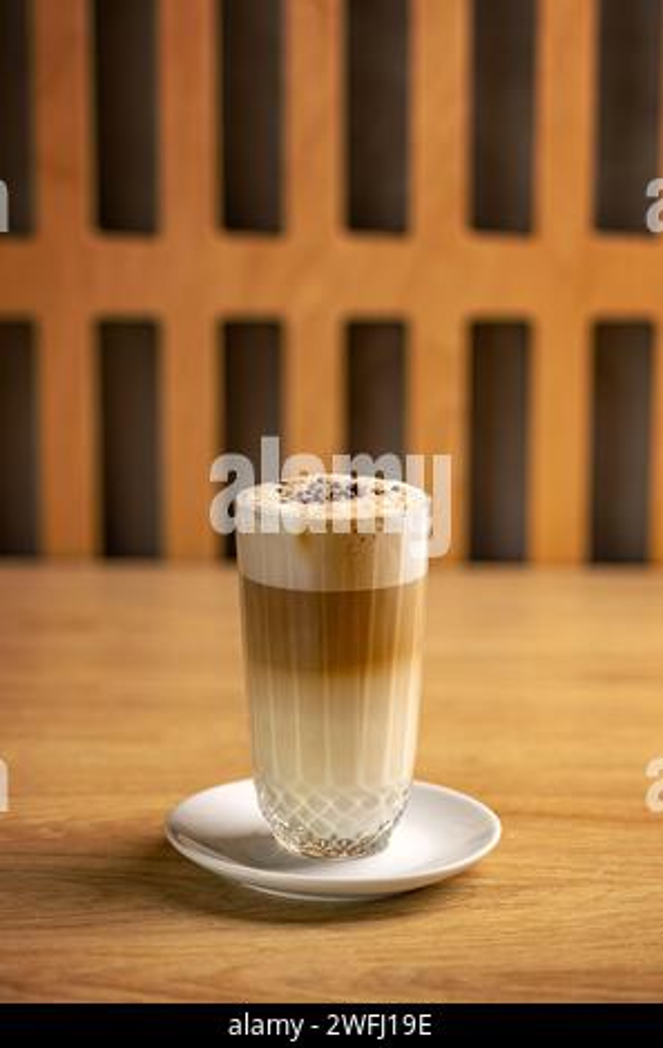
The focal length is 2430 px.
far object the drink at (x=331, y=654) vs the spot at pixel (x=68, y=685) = the spot at pixel (x=68, y=685)
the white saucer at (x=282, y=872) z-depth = 92 cm
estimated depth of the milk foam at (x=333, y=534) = 93 cm
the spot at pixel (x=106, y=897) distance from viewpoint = 94 cm
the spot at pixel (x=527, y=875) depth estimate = 96 cm
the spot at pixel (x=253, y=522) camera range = 94 cm
